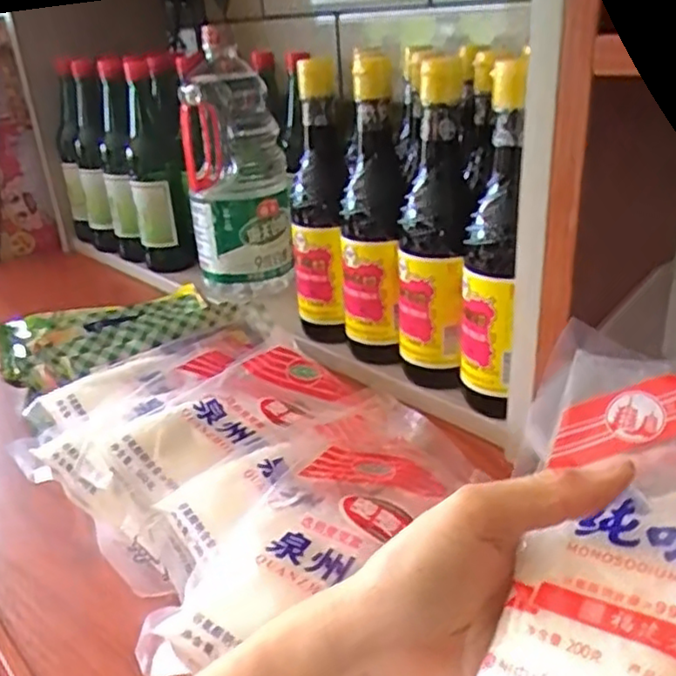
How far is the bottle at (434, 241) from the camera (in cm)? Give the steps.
Edge pixels: (447, 54), (424, 386)
Physical size ≈ 26.6 cm
Size in pixels = √((447 − 424)² + (386 − 54)²) = 333 px
Focal length ≈ 670 px
Depth = focal length × physical size ÷ size in pixels = 670 × 26.6 ÷ 333 = 53.5 cm
